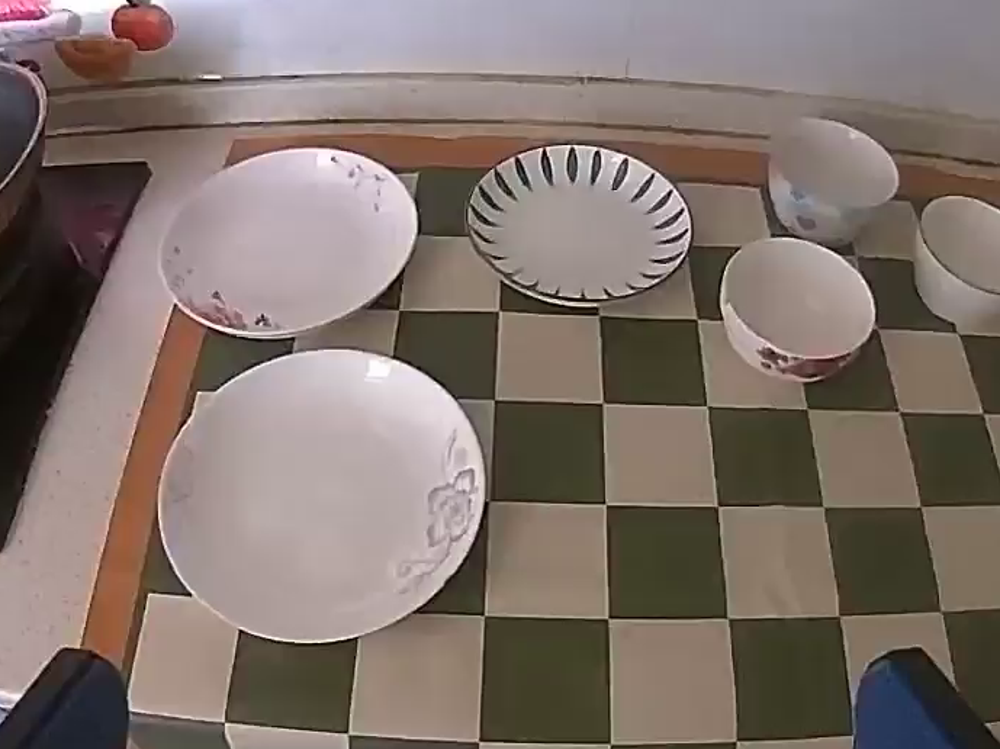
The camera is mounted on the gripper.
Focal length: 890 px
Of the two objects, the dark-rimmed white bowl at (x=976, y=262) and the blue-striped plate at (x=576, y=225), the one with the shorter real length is the dark-rimmed white bowl.
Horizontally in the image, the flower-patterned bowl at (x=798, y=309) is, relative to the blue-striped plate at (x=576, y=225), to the right.
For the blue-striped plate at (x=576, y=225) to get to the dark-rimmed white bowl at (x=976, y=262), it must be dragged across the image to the right.
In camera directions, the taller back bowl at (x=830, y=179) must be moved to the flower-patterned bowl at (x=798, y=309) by 2.4 inches left, 4.8 inches down and 2.8 inches back.
